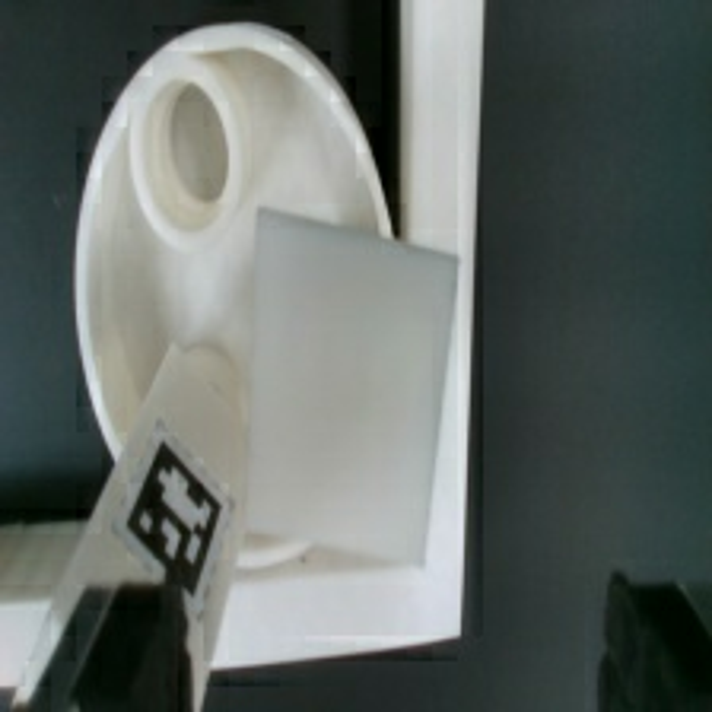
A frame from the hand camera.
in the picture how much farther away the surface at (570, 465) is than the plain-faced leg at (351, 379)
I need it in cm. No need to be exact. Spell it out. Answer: Twelve centimetres
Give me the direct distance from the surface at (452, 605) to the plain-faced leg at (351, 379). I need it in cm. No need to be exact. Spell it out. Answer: Eleven centimetres
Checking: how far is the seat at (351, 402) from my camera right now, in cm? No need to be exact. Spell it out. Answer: Nine centimetres
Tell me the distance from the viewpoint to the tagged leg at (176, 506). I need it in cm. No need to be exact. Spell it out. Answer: Fourteen centimetres
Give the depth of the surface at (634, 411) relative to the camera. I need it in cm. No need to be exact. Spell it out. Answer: Twenty-one centimetres
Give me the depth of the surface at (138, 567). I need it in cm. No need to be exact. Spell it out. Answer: Thirteen centimetres
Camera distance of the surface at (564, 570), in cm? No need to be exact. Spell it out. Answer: Twenty-two centimetres
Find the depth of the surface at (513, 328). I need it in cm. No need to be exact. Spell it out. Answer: Twenty centimetres
